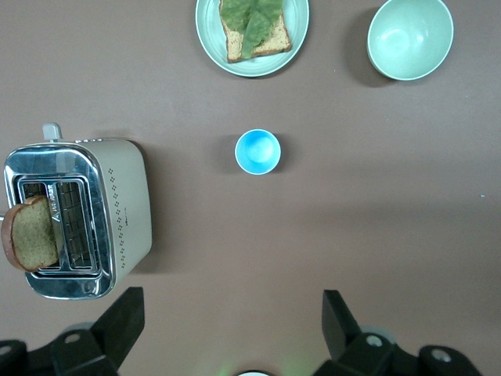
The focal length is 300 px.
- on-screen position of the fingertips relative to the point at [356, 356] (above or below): above
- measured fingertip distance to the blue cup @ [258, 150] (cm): 44.4
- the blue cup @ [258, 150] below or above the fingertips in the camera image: above
